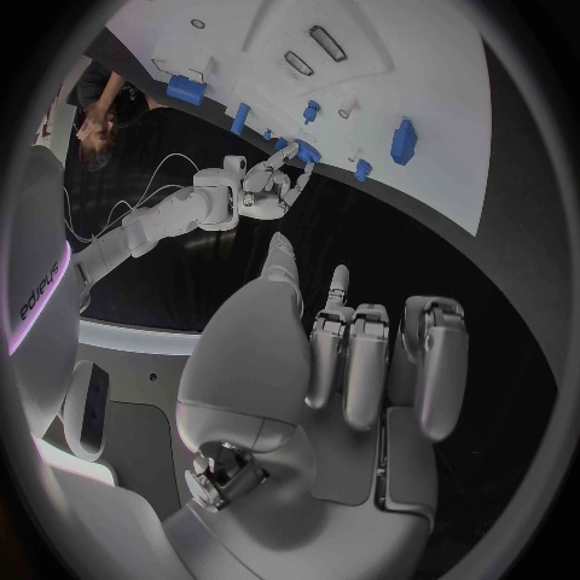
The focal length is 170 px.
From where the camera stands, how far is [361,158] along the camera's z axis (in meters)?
0.185

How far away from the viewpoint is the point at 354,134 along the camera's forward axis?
5.65 inches

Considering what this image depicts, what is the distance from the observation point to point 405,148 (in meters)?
0.083

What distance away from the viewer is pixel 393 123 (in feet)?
0.296

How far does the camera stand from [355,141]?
156 millimetres

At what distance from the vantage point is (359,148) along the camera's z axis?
16.0 cm

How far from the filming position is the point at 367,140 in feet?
0.451

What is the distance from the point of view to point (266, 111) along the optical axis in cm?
17.2

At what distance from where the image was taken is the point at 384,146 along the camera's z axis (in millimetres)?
127
